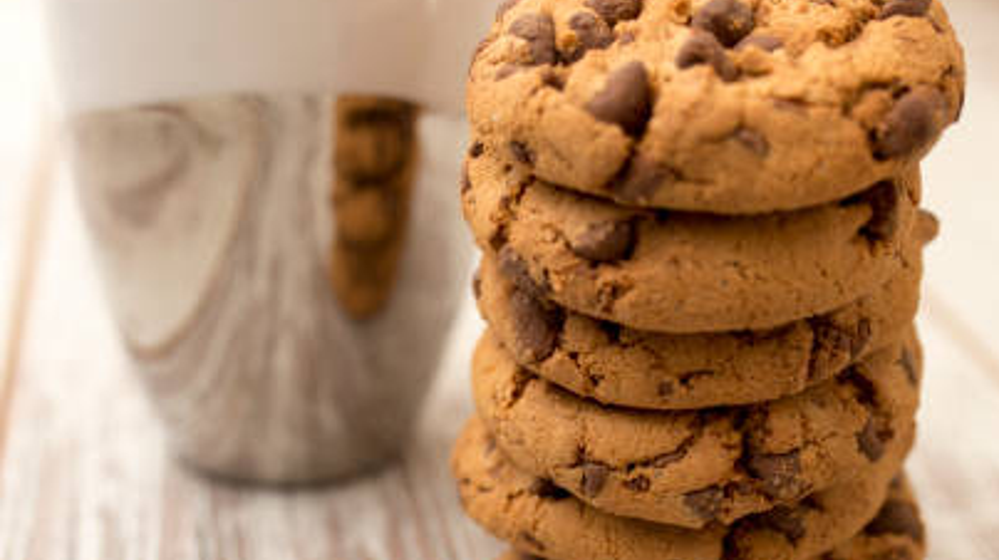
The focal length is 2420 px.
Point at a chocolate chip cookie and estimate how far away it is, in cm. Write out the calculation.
Position in the image: (717, 68)
Opposite edges: (469, 83), (960, 63)
Size in pixels = √((960 − 469)² + (83 − 63)²) = 491 px
Real size ≈ 6.5 cm
Depth = focal length × real size ÷ size in pixels = 2420 × 6.5 ÷ 491 = 32.0 cm
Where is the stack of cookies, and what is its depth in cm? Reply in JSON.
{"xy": [700, 325], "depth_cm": 32.4}
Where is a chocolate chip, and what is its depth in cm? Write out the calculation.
Position in the image: (529, 310)
Opposite edges: (506, 246), (546, 358)
Size in pixels = √((546 − 506)² + (358 − 246)²) = 119 px
Real size ≈ 1.6 cm
Depth = focal length × real size ÷ size in pixels = 2420 × 1.6 ÷ 119 = 32.5 cm
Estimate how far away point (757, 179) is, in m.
0.31
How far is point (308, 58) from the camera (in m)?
0.38
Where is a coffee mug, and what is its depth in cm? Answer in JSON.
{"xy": [281, 90], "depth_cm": 38.4}
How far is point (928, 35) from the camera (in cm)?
32.8
